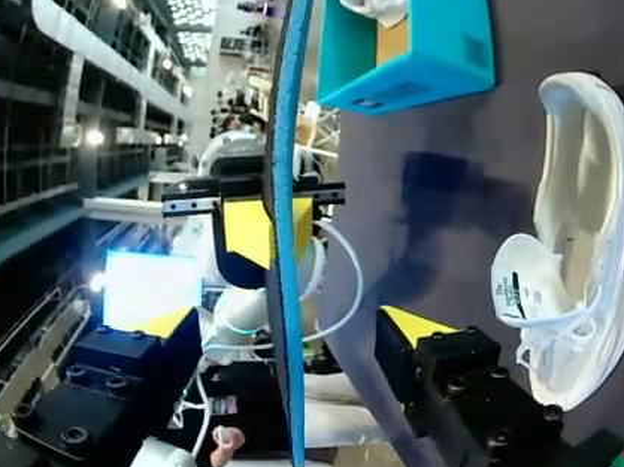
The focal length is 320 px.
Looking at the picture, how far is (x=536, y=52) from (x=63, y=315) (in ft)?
24.967

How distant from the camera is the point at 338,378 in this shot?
48.90 inches

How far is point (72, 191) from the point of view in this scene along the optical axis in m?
5.477

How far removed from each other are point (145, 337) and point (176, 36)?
8673mm

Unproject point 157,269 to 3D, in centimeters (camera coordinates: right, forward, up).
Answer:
(-94.8, 177.6, -24.3)

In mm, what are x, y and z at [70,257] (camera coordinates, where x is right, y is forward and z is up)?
(-5228, 5407, -703)

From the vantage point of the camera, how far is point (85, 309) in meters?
5.837

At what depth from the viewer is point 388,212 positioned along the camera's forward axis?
62.0 cm

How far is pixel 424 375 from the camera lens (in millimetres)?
78

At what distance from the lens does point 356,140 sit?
77.6 cm

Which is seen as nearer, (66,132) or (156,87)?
(66,132)

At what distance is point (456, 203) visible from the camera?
16.77 inches

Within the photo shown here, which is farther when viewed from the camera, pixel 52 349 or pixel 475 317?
pixel 52 349

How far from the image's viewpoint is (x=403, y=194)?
564 mm

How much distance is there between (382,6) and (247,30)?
24.433ft

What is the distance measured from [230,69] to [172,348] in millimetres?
7892

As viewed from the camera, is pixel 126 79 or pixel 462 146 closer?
pixel 462 146

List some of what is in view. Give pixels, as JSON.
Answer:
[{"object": "white shoe", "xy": [575, 248]}, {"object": "insole", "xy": [290, 97]}]
